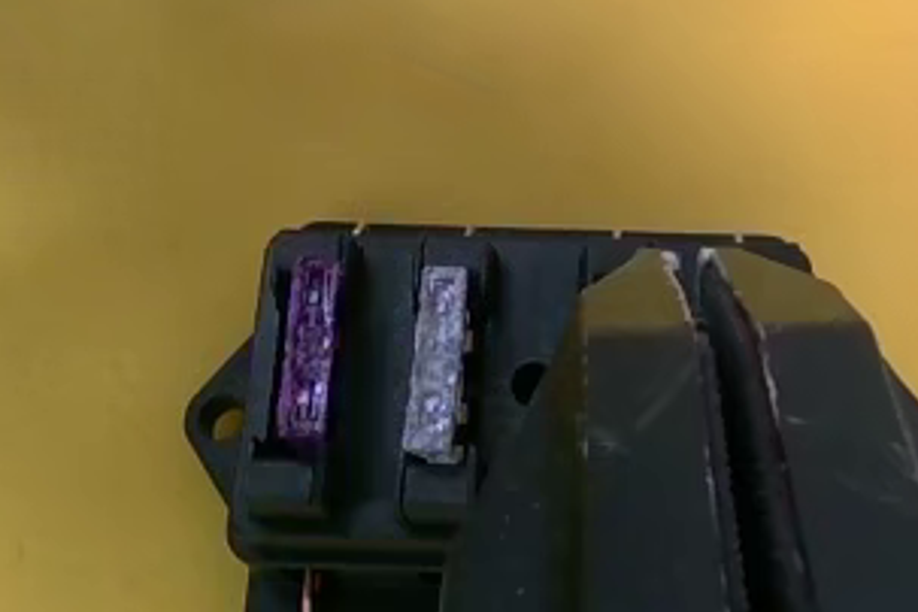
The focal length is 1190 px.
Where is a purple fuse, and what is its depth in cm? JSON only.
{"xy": [301, 419], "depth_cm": 12.5}
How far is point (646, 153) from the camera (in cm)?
16.0
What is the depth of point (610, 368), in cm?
7.3
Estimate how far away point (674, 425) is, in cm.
6.9
